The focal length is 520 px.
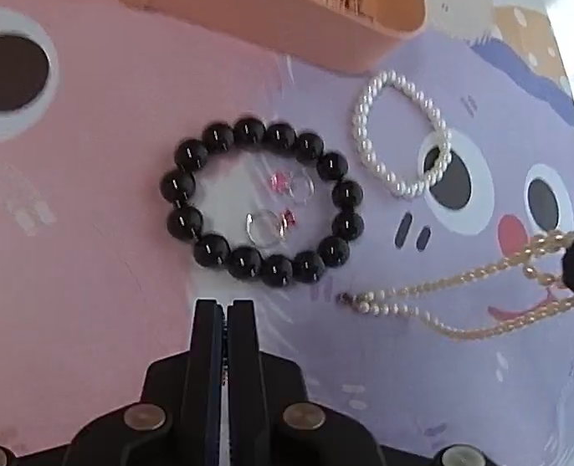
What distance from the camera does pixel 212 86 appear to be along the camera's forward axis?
0.239m

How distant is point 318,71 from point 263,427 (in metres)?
0.227

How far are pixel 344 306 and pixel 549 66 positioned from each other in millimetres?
316

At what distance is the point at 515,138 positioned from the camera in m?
0.345

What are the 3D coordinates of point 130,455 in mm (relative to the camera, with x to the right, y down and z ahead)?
(-22, 33, 68)

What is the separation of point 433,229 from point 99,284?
183 mm

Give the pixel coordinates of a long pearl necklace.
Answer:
(458, 305)

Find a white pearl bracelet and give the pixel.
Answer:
(400,135)

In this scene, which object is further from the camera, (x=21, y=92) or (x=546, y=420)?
(x=546, y=420)

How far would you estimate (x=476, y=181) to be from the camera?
313 mm

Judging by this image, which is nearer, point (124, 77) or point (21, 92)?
point (21, 92)

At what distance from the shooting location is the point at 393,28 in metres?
0.279

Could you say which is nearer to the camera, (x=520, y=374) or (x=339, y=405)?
(x=339, y=405)

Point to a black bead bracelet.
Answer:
[263,203]

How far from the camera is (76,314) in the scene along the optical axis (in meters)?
0.190

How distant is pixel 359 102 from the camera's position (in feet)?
0.905

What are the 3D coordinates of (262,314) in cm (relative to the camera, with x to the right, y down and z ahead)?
(-1.1, 3.7, 22.7)

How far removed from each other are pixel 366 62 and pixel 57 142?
0.166 m

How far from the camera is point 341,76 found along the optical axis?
279 millimetres

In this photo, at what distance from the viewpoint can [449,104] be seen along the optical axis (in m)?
0.318

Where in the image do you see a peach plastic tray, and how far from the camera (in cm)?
(306, 17), 23.2 cm
